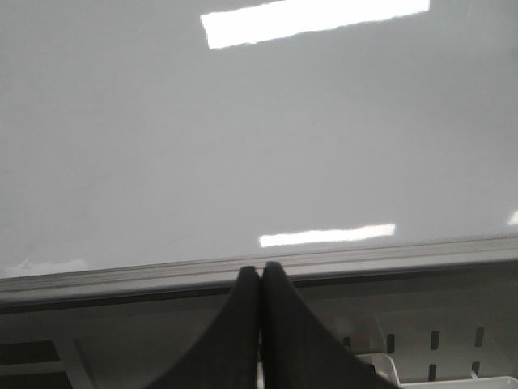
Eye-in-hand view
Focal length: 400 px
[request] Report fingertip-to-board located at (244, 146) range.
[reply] About 20.3 centimetres.
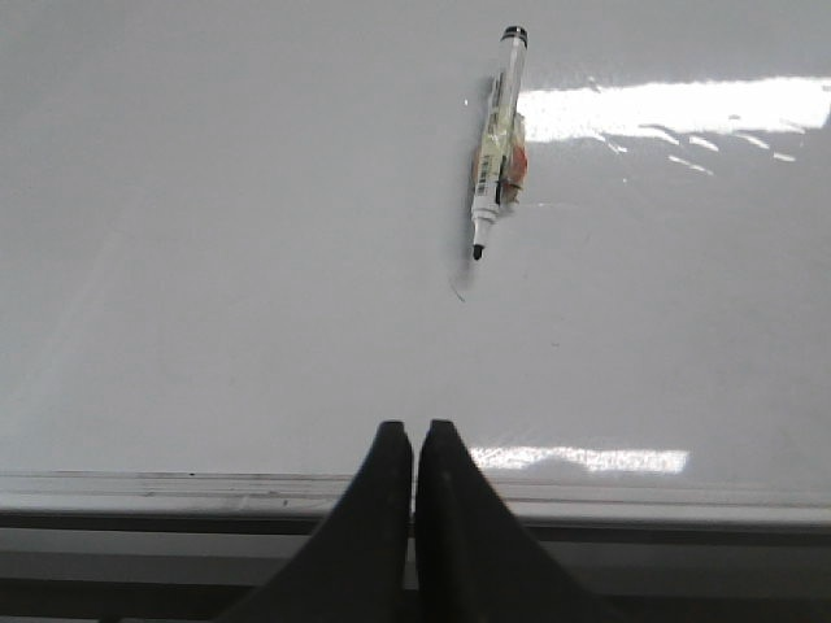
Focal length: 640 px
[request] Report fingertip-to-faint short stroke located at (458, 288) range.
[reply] About 23.3 centimetres.
